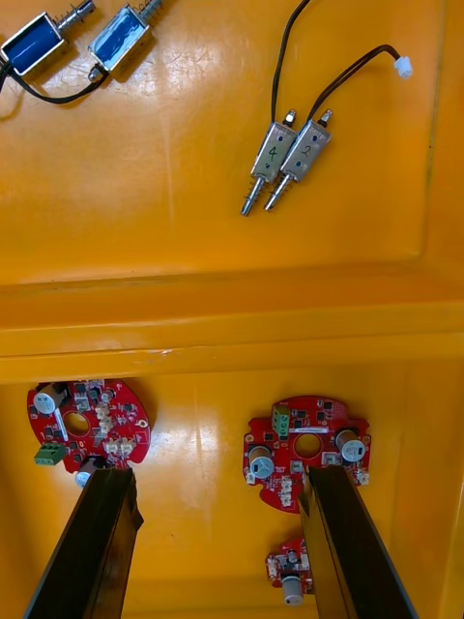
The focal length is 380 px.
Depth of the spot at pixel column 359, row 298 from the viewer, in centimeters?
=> Depth: 18.7cm.
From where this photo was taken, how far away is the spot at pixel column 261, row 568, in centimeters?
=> The depth is 31.7cm.
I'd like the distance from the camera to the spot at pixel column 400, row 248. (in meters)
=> Around 0.233m.
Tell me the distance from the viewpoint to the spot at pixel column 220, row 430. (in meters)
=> Depth: 0.274m.
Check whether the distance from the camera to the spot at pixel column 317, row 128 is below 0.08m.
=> nope
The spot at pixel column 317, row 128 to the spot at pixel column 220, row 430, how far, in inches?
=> I get 8.1in.
